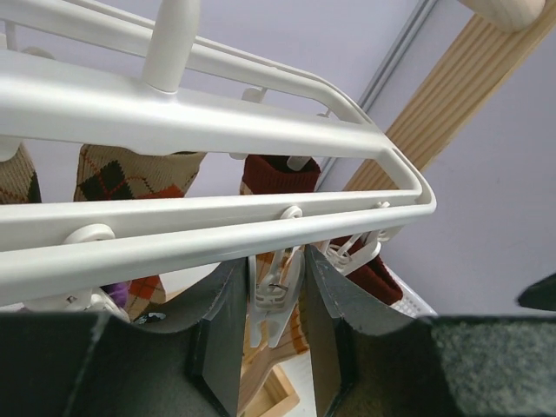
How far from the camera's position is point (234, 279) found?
0.350ft

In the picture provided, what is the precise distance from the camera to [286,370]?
0.586m

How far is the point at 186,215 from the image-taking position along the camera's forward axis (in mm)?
101

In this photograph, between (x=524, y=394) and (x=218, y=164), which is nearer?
(x=524, y=394)

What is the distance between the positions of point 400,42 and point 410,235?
467 mm

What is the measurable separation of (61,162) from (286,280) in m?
0.493

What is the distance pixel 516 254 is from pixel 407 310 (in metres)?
0.261

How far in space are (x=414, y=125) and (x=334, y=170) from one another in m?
0.780

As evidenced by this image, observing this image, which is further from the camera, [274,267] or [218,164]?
[218,164]

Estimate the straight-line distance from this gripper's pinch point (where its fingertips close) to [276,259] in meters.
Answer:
0.015

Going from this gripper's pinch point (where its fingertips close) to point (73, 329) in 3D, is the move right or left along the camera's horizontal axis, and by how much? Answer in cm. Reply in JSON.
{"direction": "left", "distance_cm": 1.8}

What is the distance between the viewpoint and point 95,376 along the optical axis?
0.036 meters

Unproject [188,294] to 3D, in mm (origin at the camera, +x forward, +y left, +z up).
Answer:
(94, 21, -20)

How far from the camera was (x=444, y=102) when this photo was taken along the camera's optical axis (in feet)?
0.728

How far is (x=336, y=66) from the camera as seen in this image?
733mm

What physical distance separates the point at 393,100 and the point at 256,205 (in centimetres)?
84.1

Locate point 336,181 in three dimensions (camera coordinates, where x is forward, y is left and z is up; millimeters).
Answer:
(1009, -209, 114)

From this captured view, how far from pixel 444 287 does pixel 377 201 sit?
77.8 centimetres

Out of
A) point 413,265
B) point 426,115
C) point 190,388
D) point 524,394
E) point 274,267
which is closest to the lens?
point 524,394

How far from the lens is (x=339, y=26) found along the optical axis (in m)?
0.658

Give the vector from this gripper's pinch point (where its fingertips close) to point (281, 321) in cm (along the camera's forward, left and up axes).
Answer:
(0.1, -0.9, -2.7)

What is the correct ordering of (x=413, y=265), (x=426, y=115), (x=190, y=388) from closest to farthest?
(x=190, y=388) < (x=426, y=115) < (x=413, y=265)

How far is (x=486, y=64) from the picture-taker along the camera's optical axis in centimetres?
19.8

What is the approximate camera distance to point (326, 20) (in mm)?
628

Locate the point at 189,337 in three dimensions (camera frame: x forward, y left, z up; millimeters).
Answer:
(57, 12, -19)

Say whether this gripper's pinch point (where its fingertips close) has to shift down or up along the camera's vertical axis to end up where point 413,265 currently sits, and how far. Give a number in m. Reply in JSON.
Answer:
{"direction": "down", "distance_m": 0.098}

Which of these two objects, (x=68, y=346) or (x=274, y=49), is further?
(x=274, y=49)
